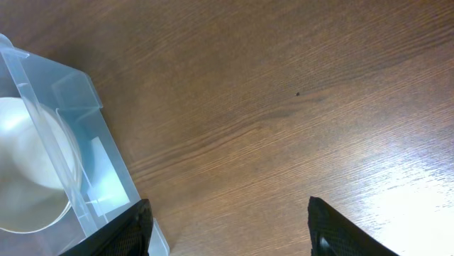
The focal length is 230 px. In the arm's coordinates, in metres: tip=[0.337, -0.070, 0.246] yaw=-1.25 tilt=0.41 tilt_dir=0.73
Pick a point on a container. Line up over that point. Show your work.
Container: at (51, 85)
Where the gripper would land: (255, 142)
Gap right in the image ≈ -0.262 m
Gap up in the image ≈ 0.078 m
Image right, in the arm's axes = (cos(yaw), sin(yaw)) = (cos(-1.25), sin(-1.25)) = (0.315, -0.949)
Image up, in the arm's axes = (-sin(yaw), cos(yaw)) = (0.949, 0.315)
Move = gap right × image right + gap up × image up = -0.262 × (0.315, -0.949) + 0.078 × (0.949, 0.315) = (-0.009, 0.273) m
Goal = tip + move = (0.337, -0.070) + (-0.009, 0.273) = (0.328, 0.203) m
Distance to move = √((-0.009)² + 0.273²) = 0.273 m
Lined up already (within 0.02 m)? 0.273 ≥ 0.02, so no
